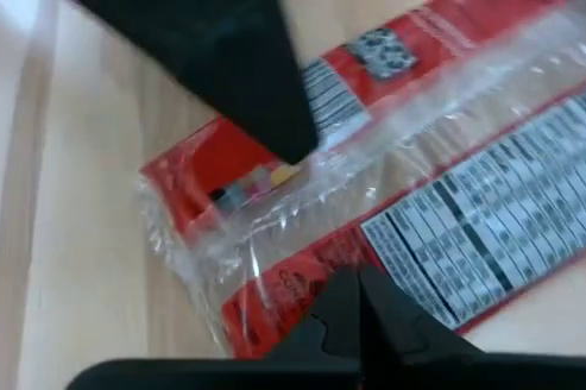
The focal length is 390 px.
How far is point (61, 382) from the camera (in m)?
0.114
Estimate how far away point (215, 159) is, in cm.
11.3
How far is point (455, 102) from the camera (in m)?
0.108
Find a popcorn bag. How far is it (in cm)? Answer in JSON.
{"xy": [501, 107], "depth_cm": 10.6}
